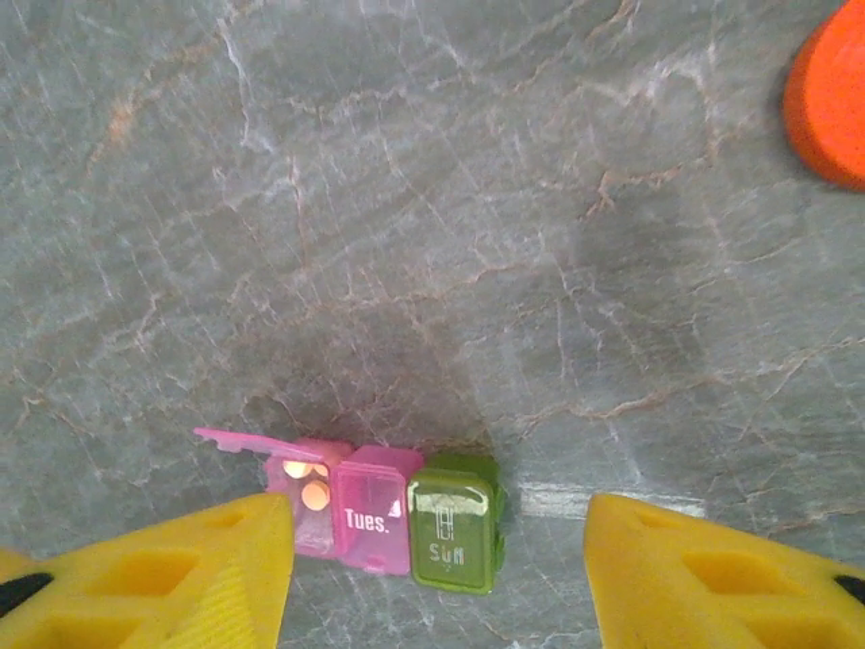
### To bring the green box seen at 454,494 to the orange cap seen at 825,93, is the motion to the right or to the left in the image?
Right

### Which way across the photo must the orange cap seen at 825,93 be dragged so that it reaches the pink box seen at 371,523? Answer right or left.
Left

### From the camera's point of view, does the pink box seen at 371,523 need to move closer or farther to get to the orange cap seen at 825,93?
Closer

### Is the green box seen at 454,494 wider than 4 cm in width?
No

